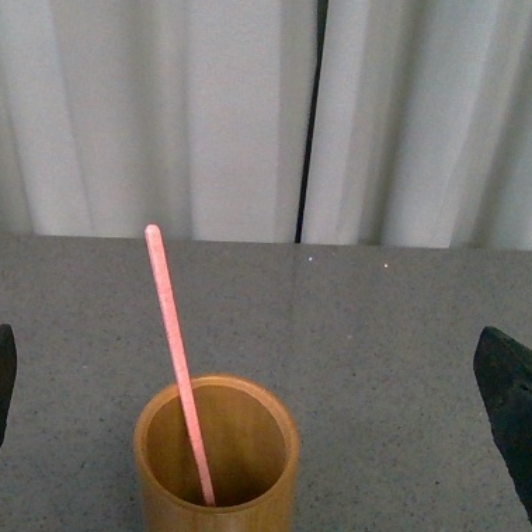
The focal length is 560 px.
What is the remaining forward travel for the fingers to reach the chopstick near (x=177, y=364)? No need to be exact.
14 cm.
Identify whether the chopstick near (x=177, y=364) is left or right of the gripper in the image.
Left.
